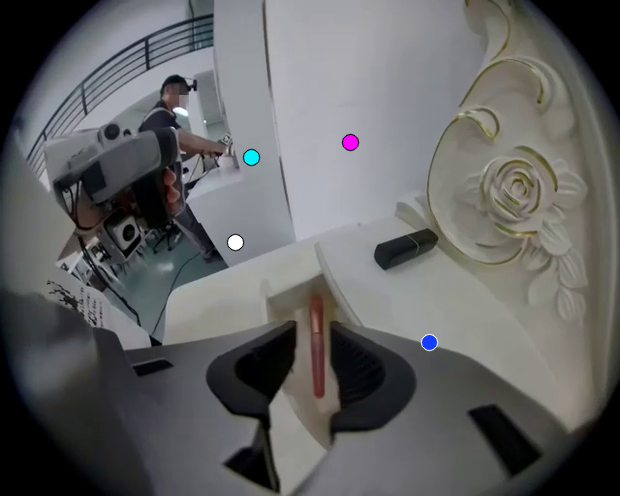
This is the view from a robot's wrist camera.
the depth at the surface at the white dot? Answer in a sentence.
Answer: It's roughly 103.4 cm from the lens.
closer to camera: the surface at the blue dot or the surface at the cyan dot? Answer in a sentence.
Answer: It looks like the surface at the blue dot is nearer.
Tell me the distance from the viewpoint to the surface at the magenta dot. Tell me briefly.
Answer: 28.3 cm, roughly.
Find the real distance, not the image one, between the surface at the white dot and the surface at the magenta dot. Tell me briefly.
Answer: approx 101.6 cm
